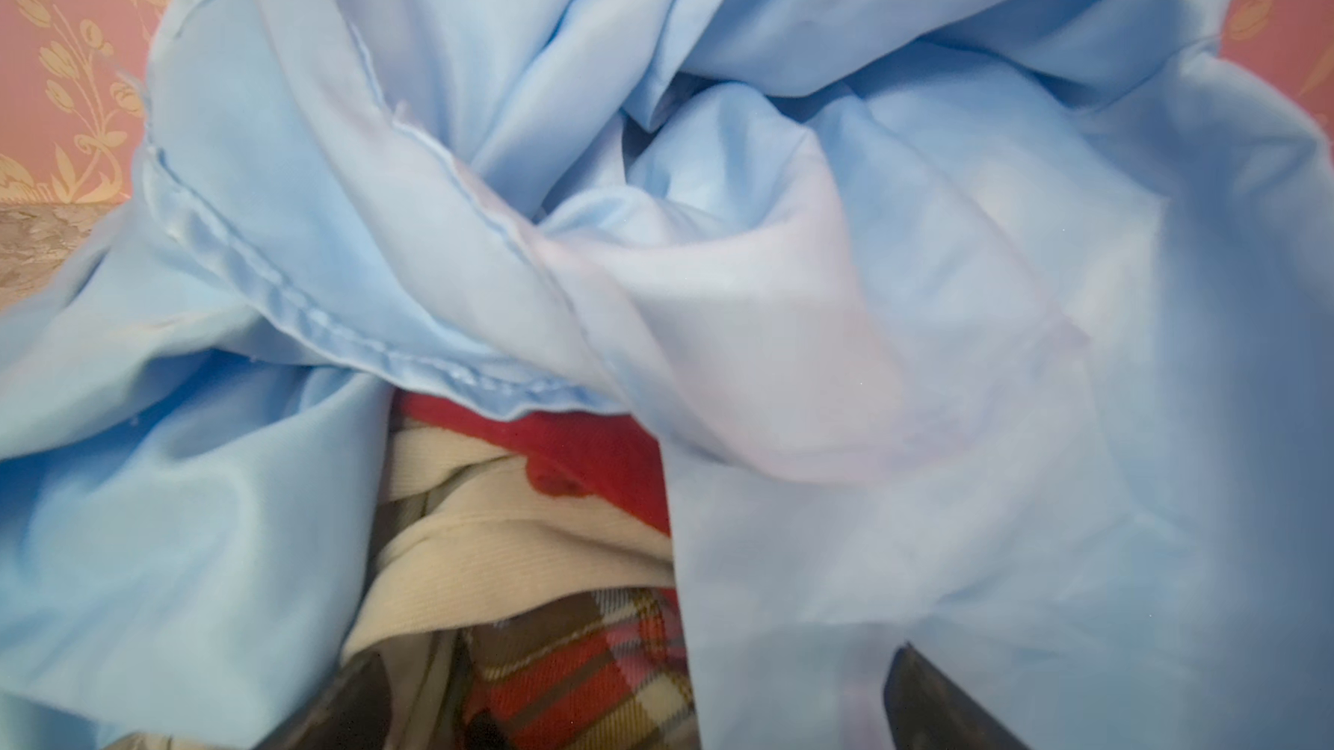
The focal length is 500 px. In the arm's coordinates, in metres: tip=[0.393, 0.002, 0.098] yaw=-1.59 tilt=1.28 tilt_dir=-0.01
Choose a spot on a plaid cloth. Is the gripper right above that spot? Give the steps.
Plaid cloth: at (576, 724)
Spot straight below the gripper: (626, 686)
Error right in the picture ≈ -0.010 m
Error up in the picture ≈ -0.004 m
Picture right, in the arm's axes = (cos(yaw), sin(yaw)) = (cos(-1.59), sin(-1.59)) = (-0.019, -1.000)
Picture up, in the arm's axes = (-sin(yaw), cos(yaw)) = (1.000, -0.019)
Move = error right × picture right + error up × picture up = -0.010 × (-0.019, -1.000) + (-0.004) × (1.000, -0.019) = (-0.004, 0.010) m
New position = tip + move = (0.393, 0.002) + (-0.004, 0.010) = (0.389, 0.012) m
Distance to move = √((-0.004)² + 0.010²) = 0.011 m
Lined up (within 0.02 m)? 0.011 < 0.02, so yes
